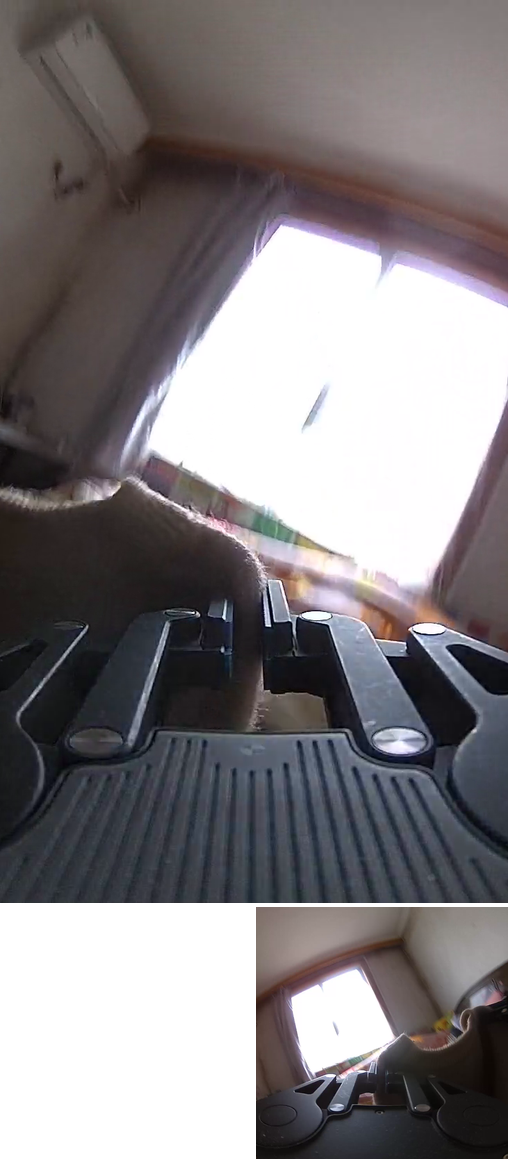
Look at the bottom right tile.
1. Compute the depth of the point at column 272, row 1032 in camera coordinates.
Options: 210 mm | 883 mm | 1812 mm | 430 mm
1812 mm
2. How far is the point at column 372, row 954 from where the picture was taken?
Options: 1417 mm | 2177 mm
2177 mm
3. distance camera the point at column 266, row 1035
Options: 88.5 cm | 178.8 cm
178.8 cm
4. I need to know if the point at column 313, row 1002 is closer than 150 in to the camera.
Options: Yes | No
Yes
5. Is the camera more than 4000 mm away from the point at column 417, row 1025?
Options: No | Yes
No
